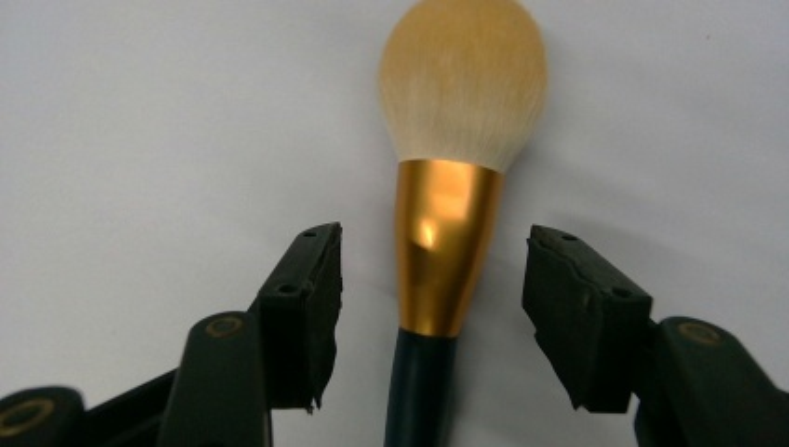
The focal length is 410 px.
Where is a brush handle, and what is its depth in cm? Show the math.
Pixel: (417, 408)
Edge pixels: (391, 387), (449, 394)
Span in pixels = √((449 − 391)² + (394 − 387)²) = 58 px
Physical span ≈ 1.4 cm
Distance from the camera = focal length × physical span / span in pixels = 410 × 1.4 / 58 = 9.9 cm
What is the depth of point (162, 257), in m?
0.133
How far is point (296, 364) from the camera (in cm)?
6.6
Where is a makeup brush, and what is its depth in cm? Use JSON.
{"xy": [462, 75], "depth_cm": 10.4}
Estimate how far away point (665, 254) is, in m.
0.120
